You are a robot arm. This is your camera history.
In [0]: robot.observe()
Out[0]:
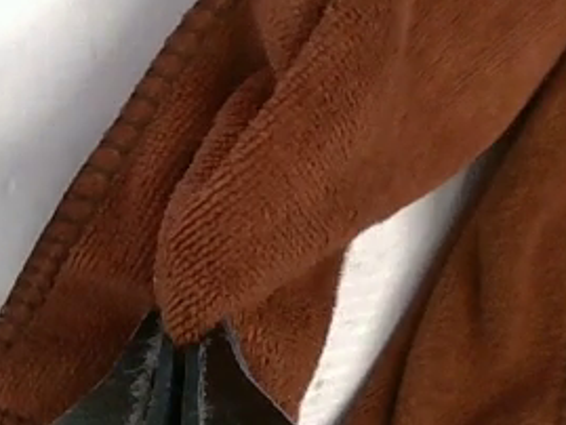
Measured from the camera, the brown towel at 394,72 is 15.7 centimeters away.
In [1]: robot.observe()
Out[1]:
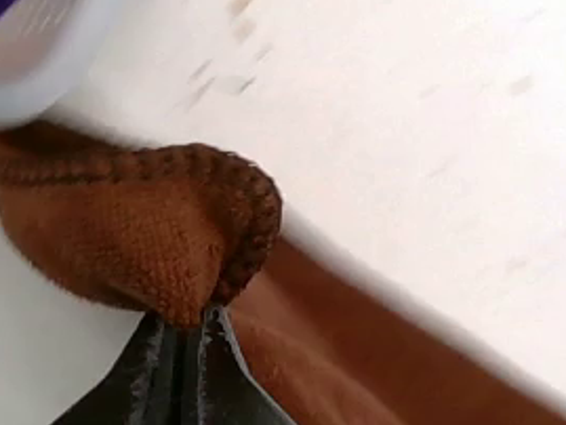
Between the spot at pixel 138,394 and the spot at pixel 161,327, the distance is 3.1 centimeters.
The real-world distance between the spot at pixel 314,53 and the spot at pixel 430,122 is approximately 7.9 centimeters.
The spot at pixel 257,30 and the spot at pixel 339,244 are 11.7 centimeters apart.
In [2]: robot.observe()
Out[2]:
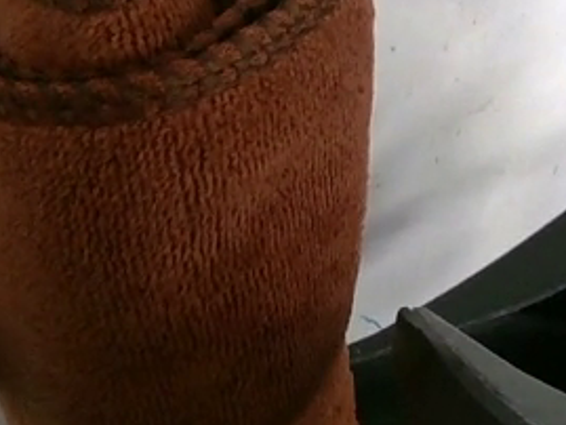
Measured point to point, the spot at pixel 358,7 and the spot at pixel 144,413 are 7.1 centimeters apart.
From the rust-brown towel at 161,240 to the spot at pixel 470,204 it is 23.7 centimeters.
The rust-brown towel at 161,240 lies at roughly 11.2 centimeters from the camera.
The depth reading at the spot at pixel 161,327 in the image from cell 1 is 13.2 centimeters.
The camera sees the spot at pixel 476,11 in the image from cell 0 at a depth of 16.7 centimeters.
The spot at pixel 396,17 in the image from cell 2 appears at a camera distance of 23.4 centimeters.
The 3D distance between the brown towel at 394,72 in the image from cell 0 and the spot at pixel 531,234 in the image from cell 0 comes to 6.6 centimeters.
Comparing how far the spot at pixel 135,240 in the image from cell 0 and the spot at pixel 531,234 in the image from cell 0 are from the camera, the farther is the spot at pixel 531,234 in the image from cell 0.
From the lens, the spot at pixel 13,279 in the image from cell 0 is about 17.5 centimeters away.
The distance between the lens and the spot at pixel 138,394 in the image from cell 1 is 10.1 centimeters.
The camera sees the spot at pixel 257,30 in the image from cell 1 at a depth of 41.3 centimeters.
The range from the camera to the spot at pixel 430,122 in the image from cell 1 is 45.8 centimeters.
